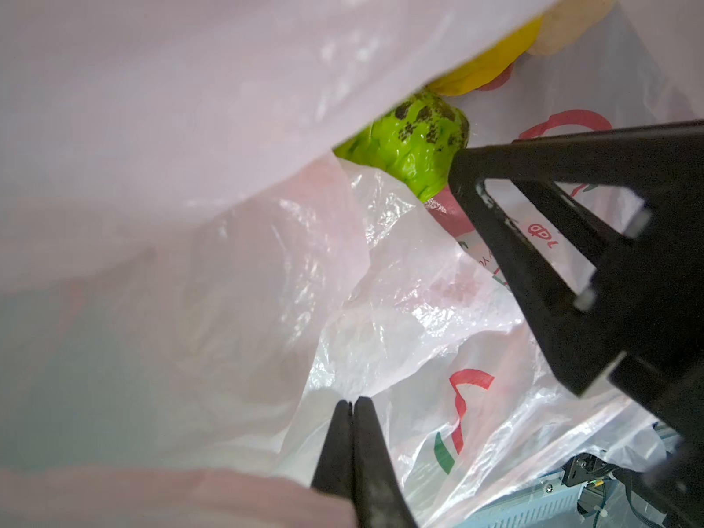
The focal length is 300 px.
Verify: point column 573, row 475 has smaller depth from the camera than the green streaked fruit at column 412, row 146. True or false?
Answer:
False
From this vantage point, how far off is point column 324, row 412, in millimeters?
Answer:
Roughly 152 mm
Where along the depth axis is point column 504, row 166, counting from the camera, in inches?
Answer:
Roughly 3.9 in
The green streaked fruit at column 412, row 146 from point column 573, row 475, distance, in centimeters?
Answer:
Roughly 45.9 cm
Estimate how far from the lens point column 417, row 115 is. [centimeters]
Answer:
Roughly 13.1 cm
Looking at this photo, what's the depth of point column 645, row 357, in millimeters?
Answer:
Roughly 74 mm
